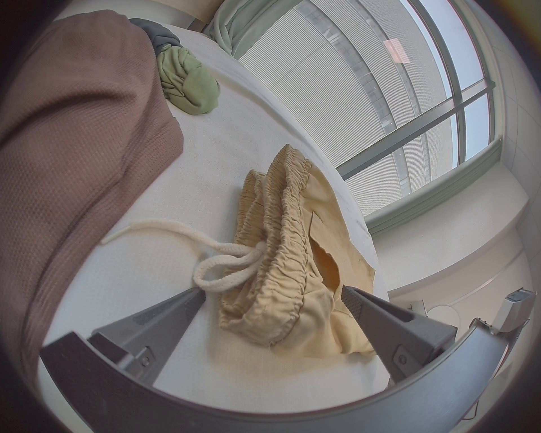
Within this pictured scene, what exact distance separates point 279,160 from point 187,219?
3.68 inches

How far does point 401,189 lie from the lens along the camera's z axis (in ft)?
4.307

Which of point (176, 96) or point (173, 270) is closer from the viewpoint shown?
point (173, 270)

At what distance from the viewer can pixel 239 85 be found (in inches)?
11.67

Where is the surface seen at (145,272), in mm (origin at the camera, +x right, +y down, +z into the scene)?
(-71, 32, 64)

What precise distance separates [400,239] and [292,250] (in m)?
2.144

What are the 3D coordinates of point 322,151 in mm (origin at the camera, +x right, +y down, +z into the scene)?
(475, -597, 1226)

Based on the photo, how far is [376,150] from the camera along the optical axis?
108.6cm

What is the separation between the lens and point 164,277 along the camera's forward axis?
2.80 inches

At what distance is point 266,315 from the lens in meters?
0.061

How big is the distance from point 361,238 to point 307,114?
3.250 feet

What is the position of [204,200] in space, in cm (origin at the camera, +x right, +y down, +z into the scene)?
(-5.6, -1.4, 11.6)

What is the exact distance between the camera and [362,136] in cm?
107.4

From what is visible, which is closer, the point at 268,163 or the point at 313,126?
the point at 268,163

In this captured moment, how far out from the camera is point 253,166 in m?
0.192

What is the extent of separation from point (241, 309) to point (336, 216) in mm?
205

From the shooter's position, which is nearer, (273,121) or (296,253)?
(296,253)

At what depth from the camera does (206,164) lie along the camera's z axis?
0.133m

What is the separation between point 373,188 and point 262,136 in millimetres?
1589

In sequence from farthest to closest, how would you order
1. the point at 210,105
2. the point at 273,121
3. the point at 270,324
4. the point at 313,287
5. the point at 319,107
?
the point at 319,107 > the point at 273,121 > the point at 210,105 > the point at 313,287 > the point at 270,324

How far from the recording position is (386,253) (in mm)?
1530

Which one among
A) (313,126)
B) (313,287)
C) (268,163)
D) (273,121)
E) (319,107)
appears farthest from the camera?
(313,126)

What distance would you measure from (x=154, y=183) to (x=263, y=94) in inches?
25.54
